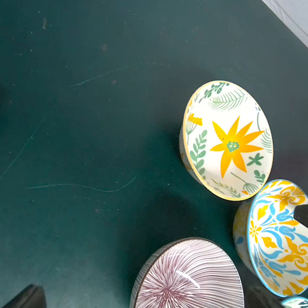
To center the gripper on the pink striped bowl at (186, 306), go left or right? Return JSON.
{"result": "right"}
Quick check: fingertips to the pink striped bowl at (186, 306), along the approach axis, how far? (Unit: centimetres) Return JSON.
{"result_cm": 7.7}
